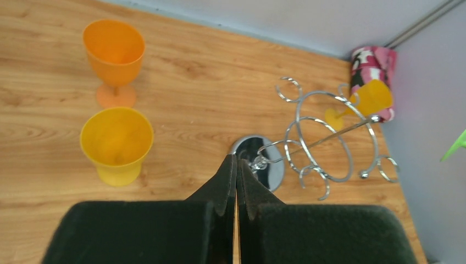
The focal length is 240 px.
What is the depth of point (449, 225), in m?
0.697
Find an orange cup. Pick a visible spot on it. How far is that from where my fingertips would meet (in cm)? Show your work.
Where the fingertips would meet: pixel (236, 164), depth ≈ 14.9 cm
Orange cup: pixel (114, 40), depth ≈ 38.0 cm
Ahead = object depth − fingertip depth = 38.0 − 14.9 = 23.1 cm
Right of the fingertips ≈ -19.9 cm
Down from the fingertips ≈ -16.9 cm
Distance = √(ahead² + right² + down²) = √(23.1² + (-19.9)² + (-16.9)²) = 34.9 cm
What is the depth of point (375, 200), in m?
0.689
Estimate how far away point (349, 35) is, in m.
0.807
